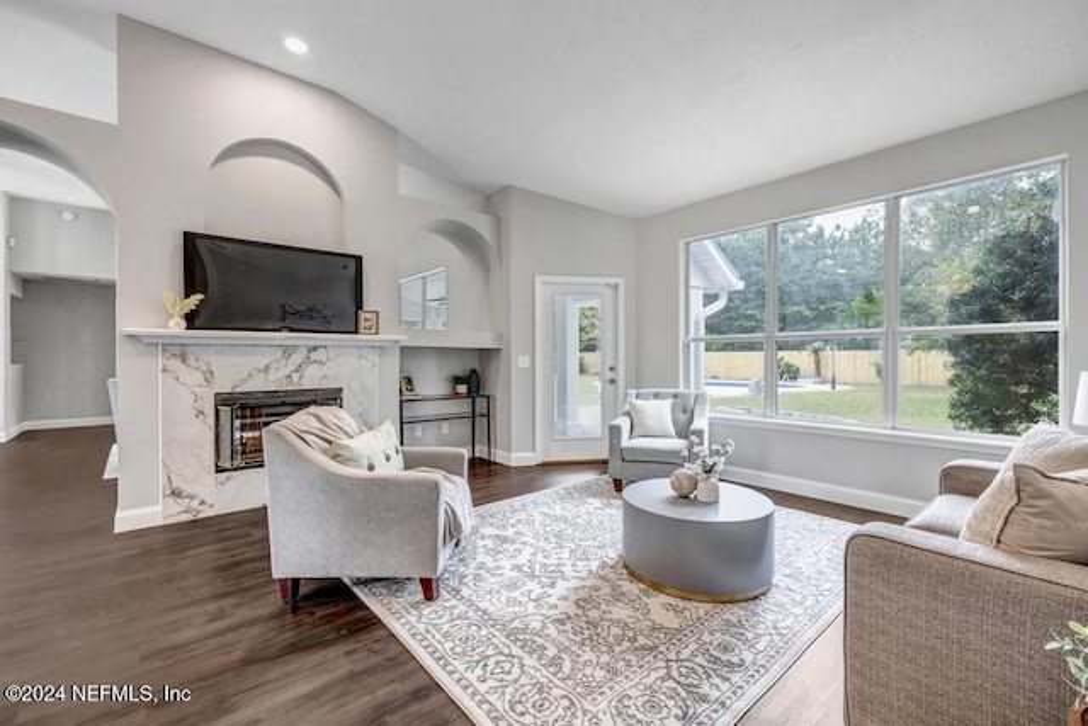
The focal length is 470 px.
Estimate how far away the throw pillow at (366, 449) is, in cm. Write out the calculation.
Edges: (327, 451), (402, 451)
Actual span ~ 38.9 cm
Apparent span = 402 - 327 = 75 px
Distance = focal length * actual span / apparent span = 470 * 38.9 / 75 = 243.8 cm
